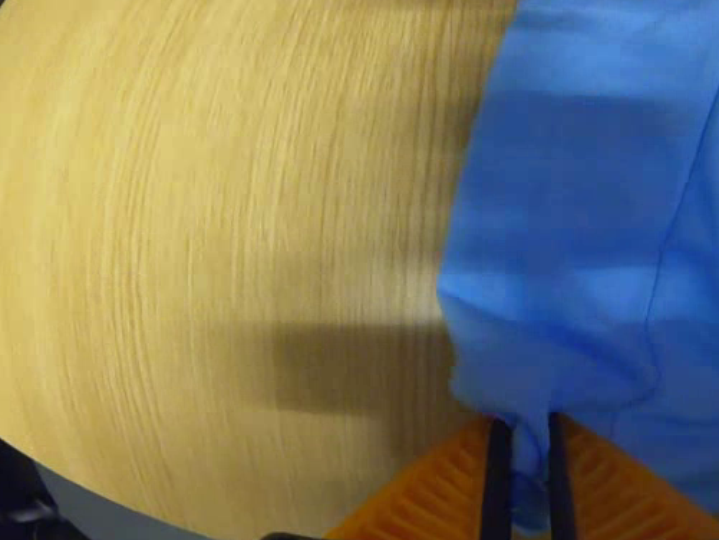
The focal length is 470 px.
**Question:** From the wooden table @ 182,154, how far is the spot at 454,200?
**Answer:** Looks like 130 millimeters.

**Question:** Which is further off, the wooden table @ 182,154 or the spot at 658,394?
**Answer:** The wooden table @ 182,154 is more distant.

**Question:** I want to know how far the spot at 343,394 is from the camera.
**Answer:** Close to 177 millimeters.

